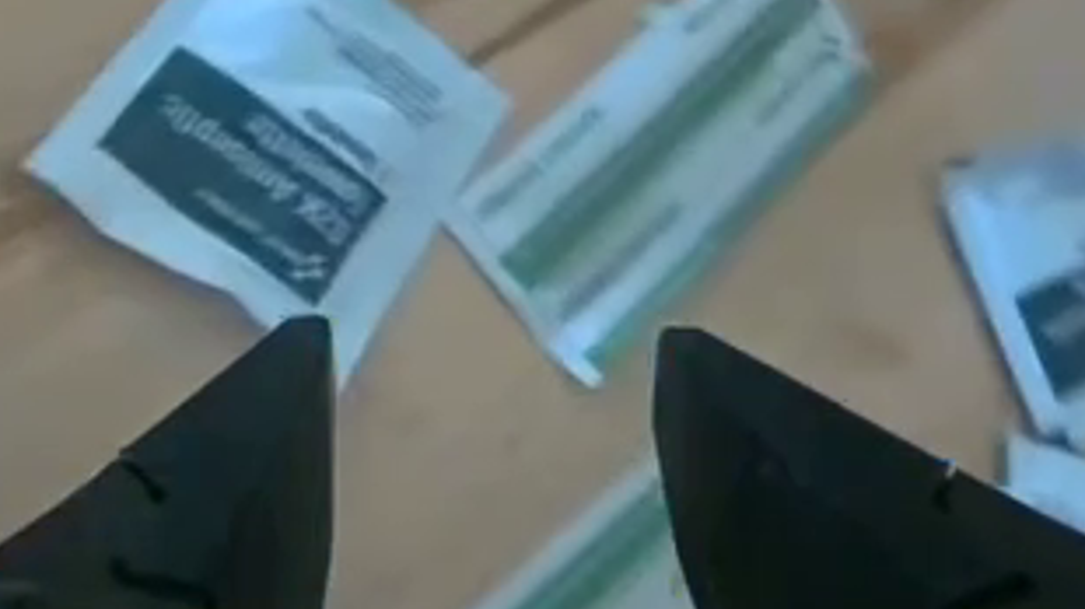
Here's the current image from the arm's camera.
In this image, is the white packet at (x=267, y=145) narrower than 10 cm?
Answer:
Yep.
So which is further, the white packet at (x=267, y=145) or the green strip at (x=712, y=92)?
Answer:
green strip
